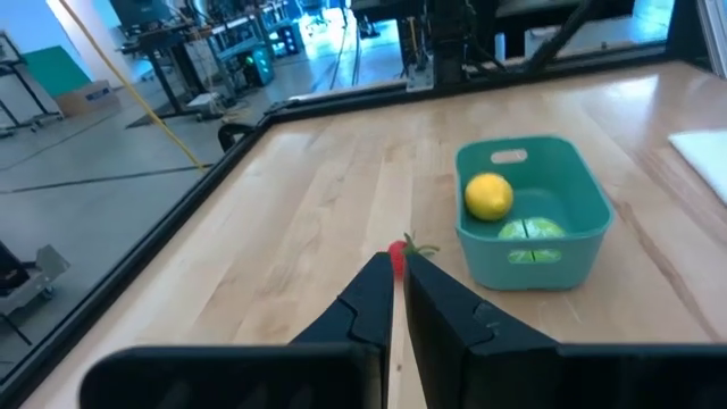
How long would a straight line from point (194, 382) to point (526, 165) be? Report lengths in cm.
It's about 36.9 cm.
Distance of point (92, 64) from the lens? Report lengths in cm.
Point (92, 64) sits about 510.7 cm away.
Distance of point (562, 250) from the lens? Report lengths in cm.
23.8 cm or so.
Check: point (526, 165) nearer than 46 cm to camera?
yes
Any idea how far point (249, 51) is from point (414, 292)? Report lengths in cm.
Around 467.9 cm, point to point.
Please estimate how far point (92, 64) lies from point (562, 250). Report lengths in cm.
Straight line: 661.0 cm.
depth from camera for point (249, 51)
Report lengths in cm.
418.7 cm, roughly.
